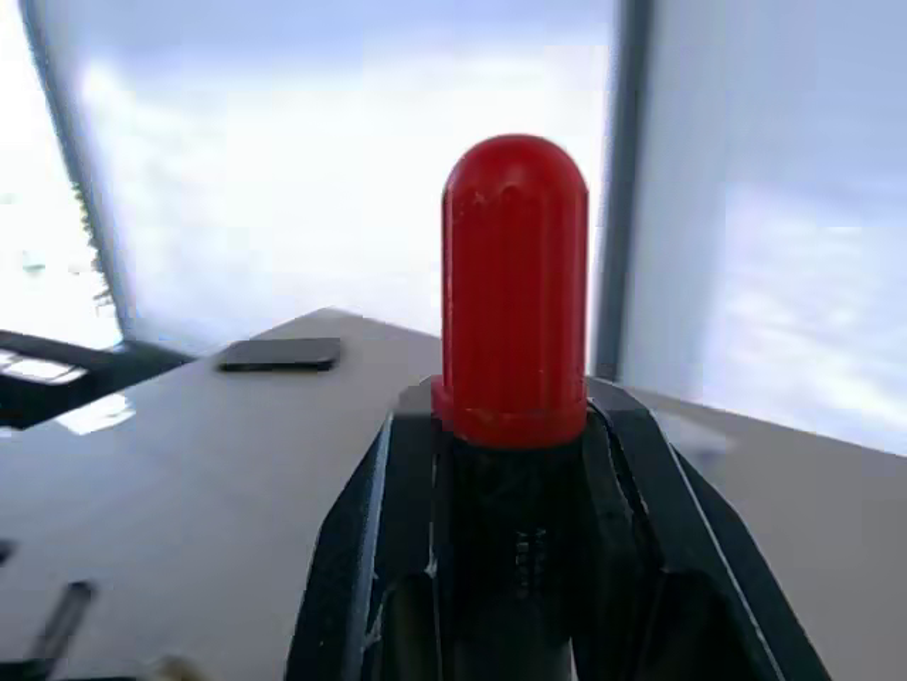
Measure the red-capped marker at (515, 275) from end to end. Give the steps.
Real size ≈ 3.7 cm
Edges: (514, 446), (516, 134)
Size in the image = √((516 − 514)² + (446 − 134)²) = 312 px
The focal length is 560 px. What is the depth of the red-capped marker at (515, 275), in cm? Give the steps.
Depth = focal length × real size / size in the image = 560 × 3.7 / 312 = 6.6 cm
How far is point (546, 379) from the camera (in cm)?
6.7
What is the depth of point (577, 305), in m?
0.067
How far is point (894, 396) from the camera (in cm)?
66.3
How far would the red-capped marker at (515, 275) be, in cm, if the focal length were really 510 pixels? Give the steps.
Depth = focal length × real size / size in the image = 510 × 3.7 / 312 = 6.0 cm
